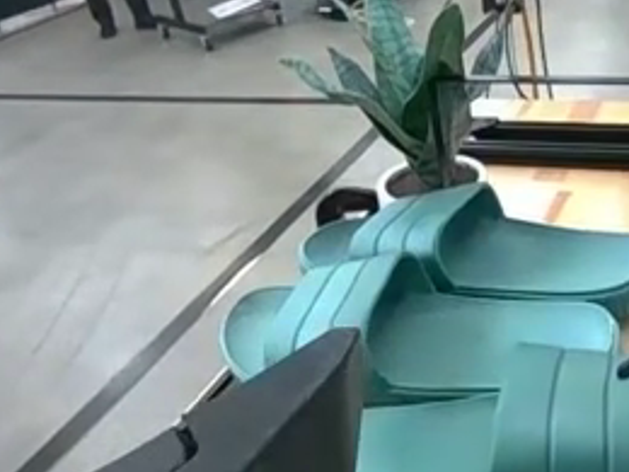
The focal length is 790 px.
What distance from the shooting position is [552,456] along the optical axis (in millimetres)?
337

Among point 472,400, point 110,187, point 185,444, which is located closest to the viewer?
point 185,444

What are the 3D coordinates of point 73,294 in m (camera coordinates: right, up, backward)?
(-0.737, -0.183, -2.677)

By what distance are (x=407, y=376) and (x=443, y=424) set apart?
0.060m

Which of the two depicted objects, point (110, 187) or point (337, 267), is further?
point (110, 187)

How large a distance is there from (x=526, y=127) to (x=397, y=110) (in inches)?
15.35

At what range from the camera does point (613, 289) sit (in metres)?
0.521

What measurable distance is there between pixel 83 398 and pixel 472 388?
6.184ft

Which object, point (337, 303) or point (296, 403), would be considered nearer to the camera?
point (296, 403)

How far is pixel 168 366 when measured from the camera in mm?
2225

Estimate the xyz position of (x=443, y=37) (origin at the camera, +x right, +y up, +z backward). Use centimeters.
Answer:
(10.3, 15.8, -61.5)

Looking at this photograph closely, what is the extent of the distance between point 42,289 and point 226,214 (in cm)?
63.0

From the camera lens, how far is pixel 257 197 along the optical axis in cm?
296.2

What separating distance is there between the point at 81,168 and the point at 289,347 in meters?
3.214

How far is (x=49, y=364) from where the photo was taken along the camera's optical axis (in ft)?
7.779

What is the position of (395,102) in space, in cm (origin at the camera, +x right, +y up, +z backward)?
(7.1, 11.4, -67.3)

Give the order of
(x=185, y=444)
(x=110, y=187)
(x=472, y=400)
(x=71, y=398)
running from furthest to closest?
(x=110, y=187) → (x=71, y=398) → (x=472, y=400) → (x=185, y=444)

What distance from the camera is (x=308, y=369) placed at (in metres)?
0.092

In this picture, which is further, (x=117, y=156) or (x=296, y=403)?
(x=117, y=156)

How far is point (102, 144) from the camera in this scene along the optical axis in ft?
12.339

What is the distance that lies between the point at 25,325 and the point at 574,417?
8.024 ft

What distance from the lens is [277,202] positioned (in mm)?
2886

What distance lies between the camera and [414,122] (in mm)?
675
